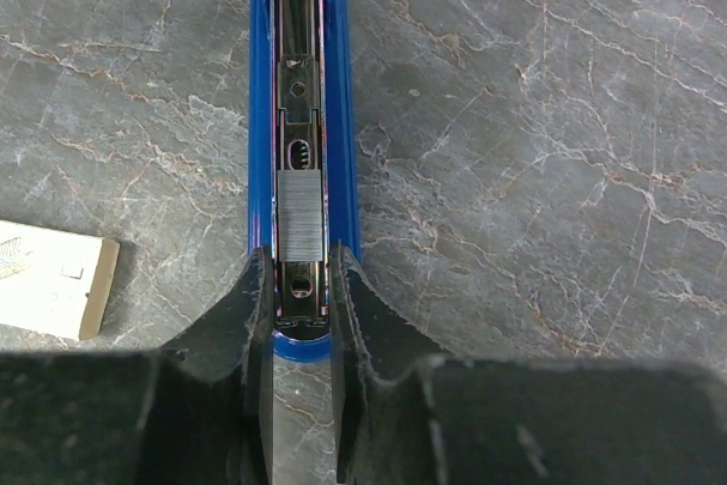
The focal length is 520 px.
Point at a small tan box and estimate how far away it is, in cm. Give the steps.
Location: (12, 274)
Edge pixels: (3, 324), (23, 225)
Span in pixels = √((23 - 3)² + (324 - 225)²) = 101 px
Real span ≈ 3.0 cm
Distance from the camera = focal length · real span / span in pixels = 520 · 3.0 / 101 = 15.4 cm
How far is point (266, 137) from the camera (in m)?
0.151
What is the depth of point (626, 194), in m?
0.171
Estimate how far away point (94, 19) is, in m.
0.184
